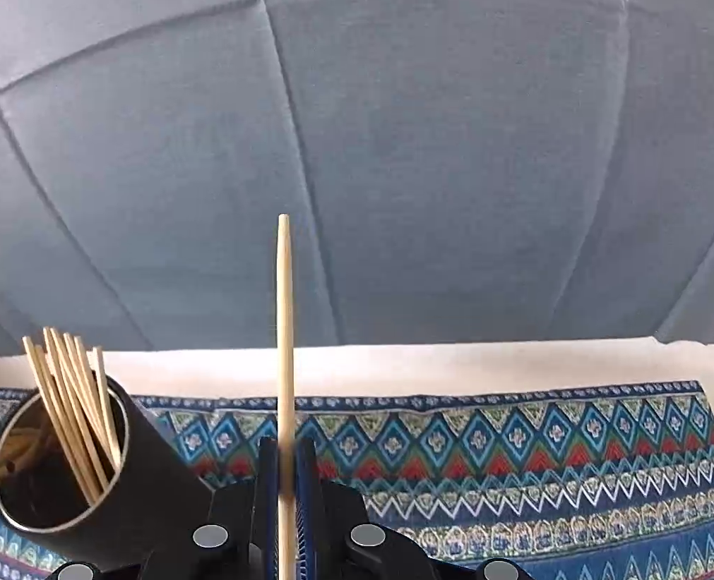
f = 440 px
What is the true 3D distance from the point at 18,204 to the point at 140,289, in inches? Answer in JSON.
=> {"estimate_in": 5.4}
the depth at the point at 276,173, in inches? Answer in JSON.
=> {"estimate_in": 10.8}
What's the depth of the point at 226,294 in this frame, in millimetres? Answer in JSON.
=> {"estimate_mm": 357}
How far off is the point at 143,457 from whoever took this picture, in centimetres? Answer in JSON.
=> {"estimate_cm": 18.9}
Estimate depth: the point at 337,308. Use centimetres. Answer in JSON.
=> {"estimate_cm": 36.9}
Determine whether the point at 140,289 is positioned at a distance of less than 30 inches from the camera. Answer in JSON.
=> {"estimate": true}
